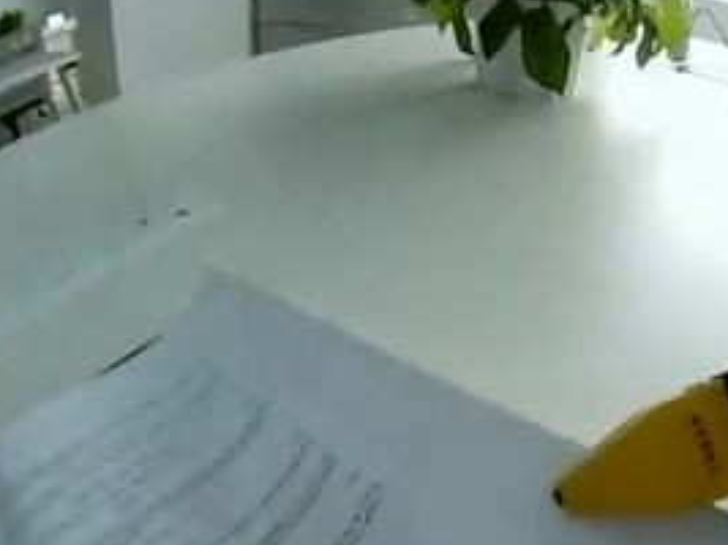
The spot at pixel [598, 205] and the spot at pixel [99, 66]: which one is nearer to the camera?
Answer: The spot at pixel [598, 205].
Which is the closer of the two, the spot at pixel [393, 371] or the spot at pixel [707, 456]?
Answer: The spot at pixel [707, 456].
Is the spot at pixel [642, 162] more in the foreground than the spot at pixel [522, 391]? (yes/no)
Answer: No.
